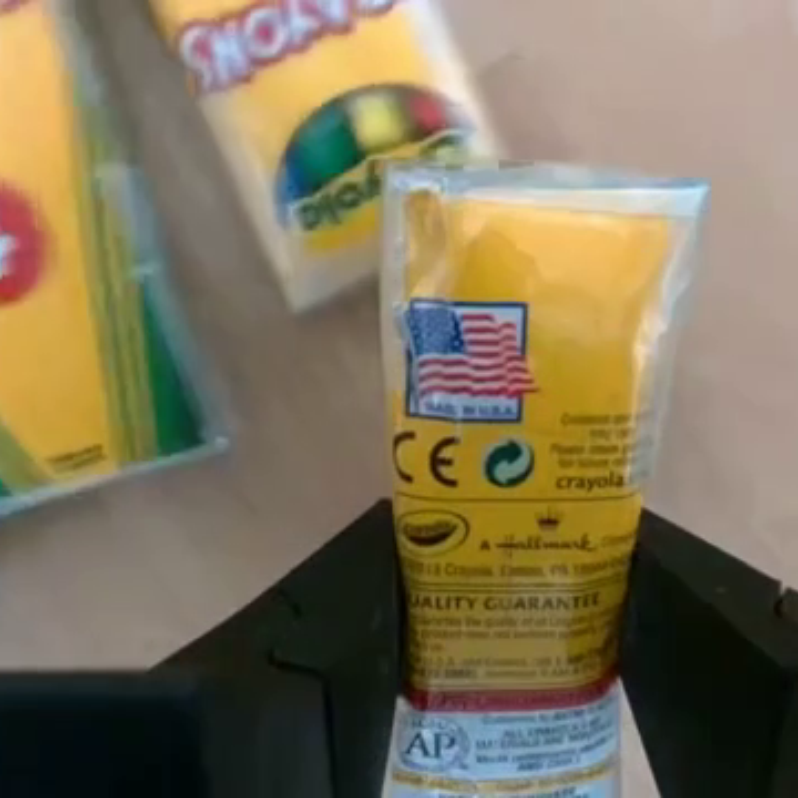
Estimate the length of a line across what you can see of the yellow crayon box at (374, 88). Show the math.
Physical size: about 3.3 cm
Opposite edges: (225, 156), (455, 52)
Size in pixels = sqrt((455 - 225)^2 + (156 - 52)^2) = 252 px
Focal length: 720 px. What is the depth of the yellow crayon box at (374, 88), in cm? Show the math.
Distance = focal length * physical size / size in pixels = 720 * 3.3 / 252 = 9.4 cm
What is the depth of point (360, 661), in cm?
6.9
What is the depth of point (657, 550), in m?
0.09
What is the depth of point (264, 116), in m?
0.09
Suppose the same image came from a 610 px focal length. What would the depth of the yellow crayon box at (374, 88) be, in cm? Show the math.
Distance = focal length * physical size / size in pixels = 610 * 3.3 / 252 = 8.0 cm
